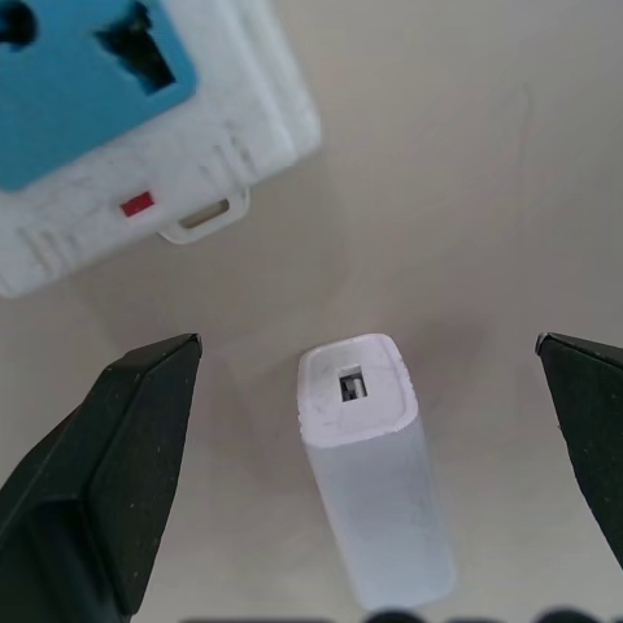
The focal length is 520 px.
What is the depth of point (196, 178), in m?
0.077
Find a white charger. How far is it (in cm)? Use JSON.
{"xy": [361, 428], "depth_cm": 10.1}
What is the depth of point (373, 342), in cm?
11.6
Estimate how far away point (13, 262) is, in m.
0.078
